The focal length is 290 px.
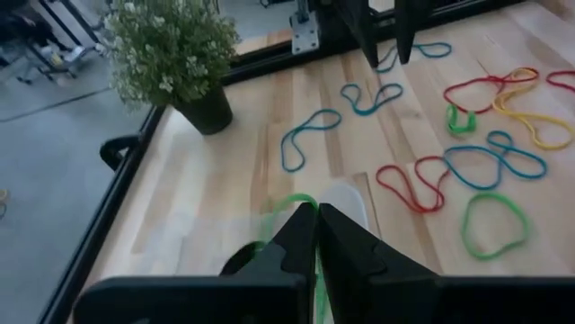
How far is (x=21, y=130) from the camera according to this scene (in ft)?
9.657

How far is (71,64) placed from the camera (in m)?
3.340

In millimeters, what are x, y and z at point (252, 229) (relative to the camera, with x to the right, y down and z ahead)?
(-44, 74, 336)

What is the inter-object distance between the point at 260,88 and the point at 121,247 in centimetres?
33.2

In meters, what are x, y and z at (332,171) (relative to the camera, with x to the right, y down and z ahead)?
(0.052, 0.008, 0.355)

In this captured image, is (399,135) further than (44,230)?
No

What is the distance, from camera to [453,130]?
336mm

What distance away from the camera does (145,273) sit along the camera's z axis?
0.340 metres

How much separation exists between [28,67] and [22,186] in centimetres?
272.6

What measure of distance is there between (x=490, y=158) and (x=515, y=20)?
0.920 feet

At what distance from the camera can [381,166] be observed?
1.101 feet

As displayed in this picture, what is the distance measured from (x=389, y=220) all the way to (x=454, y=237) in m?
0.058

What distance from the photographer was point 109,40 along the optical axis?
344 millimetres

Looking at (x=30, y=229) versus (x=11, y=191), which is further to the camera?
(x=11, y=191)

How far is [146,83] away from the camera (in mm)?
347

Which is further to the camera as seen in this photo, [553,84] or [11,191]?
[11,191]

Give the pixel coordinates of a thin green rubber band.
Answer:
[289,202]

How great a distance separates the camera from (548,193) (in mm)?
261
